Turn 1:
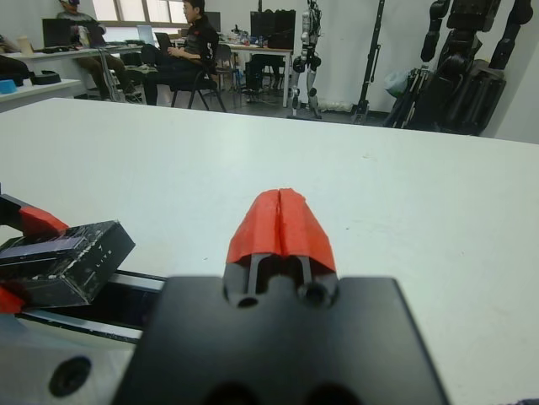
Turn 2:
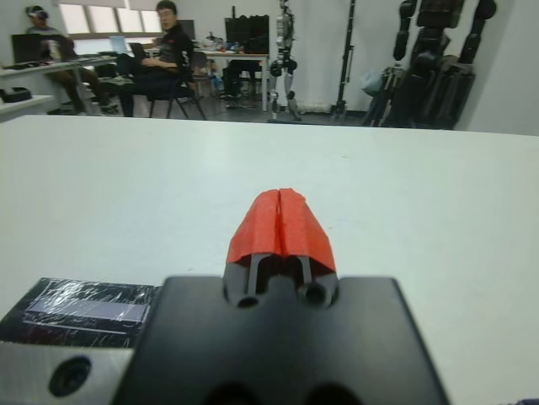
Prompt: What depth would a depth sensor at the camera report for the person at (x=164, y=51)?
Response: 2.27 m

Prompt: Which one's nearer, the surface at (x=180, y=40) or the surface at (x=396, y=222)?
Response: The surface at (x=396, y=222)

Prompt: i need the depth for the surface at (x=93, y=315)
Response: 0.17 m

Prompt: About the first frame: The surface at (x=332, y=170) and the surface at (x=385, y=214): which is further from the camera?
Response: The surface at (x=332, y=170)

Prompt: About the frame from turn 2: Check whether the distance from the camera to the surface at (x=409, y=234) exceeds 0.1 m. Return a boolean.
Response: True

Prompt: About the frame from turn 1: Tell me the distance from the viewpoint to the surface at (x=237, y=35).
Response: 3.02 m

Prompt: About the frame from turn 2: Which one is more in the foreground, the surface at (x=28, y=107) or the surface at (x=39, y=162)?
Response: The surface at (x=39, y=162)

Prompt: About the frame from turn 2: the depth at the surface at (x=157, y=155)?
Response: 0.45 m

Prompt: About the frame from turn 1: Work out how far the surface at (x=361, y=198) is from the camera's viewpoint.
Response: 0.32 m

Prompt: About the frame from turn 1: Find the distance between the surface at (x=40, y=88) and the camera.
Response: 1.30 m

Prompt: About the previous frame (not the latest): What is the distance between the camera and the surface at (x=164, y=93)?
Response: 2.47 m

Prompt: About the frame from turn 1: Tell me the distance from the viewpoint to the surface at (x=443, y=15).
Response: 1.41 m

